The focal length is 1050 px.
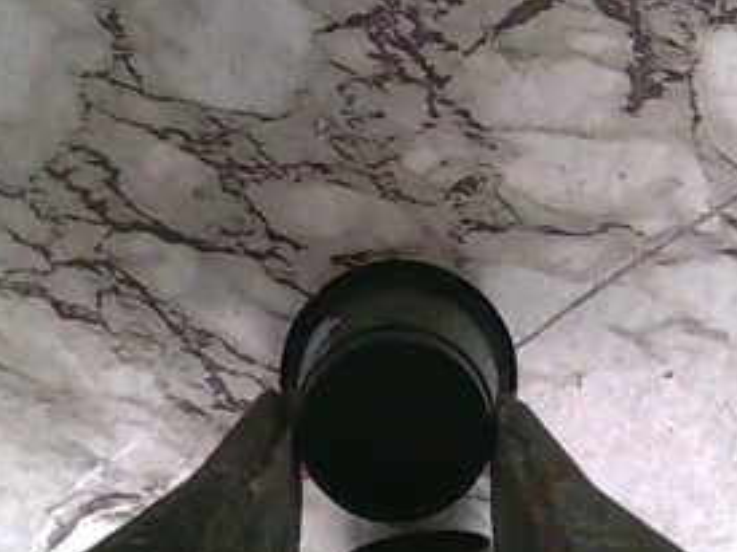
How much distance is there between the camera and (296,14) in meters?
0.161

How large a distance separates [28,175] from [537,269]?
0.082 m

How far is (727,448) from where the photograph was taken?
172mm

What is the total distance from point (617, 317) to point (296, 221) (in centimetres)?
5.4

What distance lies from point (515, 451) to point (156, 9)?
8.9cm

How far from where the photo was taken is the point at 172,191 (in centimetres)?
16.7

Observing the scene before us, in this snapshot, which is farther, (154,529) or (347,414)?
(347,414)

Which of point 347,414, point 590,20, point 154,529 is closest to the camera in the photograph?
point 154,529

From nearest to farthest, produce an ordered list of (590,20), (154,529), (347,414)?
(154,529) < (347,414) < (590,20)

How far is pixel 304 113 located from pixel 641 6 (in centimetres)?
5.5

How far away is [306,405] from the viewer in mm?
133

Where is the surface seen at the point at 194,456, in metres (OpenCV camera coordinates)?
(-0.029, 0.030, 0.175)

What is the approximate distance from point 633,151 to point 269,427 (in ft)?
0.246

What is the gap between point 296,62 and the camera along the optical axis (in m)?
0.163

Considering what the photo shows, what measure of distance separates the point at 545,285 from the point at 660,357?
0.075 ft

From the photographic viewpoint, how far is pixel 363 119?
16.4 centimetres

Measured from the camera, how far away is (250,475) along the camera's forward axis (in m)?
0.111

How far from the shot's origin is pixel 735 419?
0.171 m

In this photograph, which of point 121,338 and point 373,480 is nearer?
point 373,480

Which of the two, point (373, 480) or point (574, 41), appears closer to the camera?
point (373, 480)

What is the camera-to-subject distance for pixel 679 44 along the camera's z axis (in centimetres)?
16.1

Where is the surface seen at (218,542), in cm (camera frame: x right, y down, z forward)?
(-1.3, 2.3, 9.2)

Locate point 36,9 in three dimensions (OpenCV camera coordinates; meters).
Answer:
(-0.050, -0.041, 0.162)
